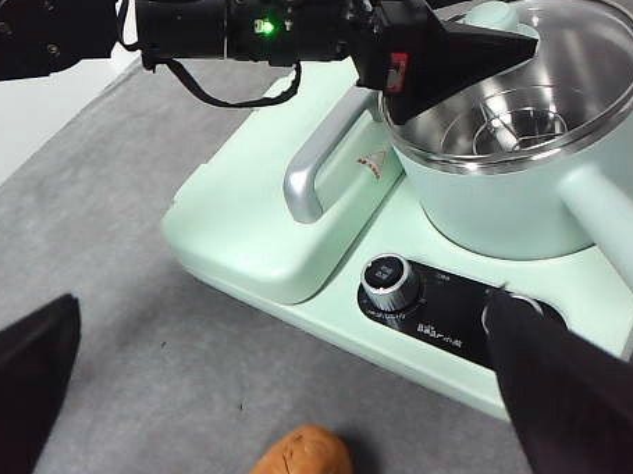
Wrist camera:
Input: Shift needed to aim at the potato, excluding any forward motion? Round it. Answer in a sentence.
Output: The offset is 1 centimeter right and 23 centimeters down.
Input: How far forward is the lid at pixel [566, 97], measured from the fingertips along where the gripper points? Round it. Tell me briefly.
Output: About 29 centimeters along the axis.
Input: i need the depth for the knob at pixel [390, 282]
Round it. Tell me briefly.
Output: Roughly 40 centimeters.
Input: Give the lateral move that would center the gripper on the lid at pixel [566, 97]. Round it. Tell me briefly.
Output: Roughly 18 centimeters right for the lid at pixel [566, 97].
Input: Sideways move to line up with the knob at pixel [390, 282], please. Round it. Tell me briefly.
Output: Maybe 7 centimeters right.
Input: Advance the TCP 10 centimeters along its approach direction: would it remain short of the potato? Yes or no?
Output: yes
